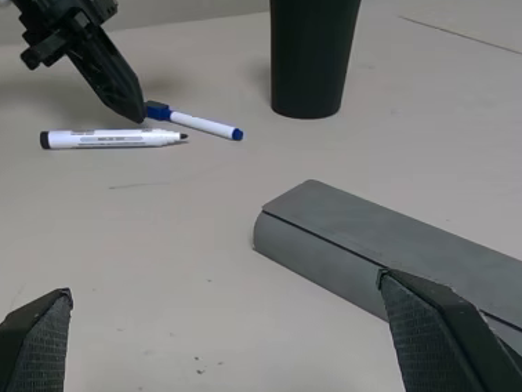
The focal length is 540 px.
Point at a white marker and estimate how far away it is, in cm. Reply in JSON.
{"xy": [55, 140], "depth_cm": 40.2}
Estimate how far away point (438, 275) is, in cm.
23.2
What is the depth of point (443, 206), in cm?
32.8
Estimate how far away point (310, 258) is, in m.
0.268
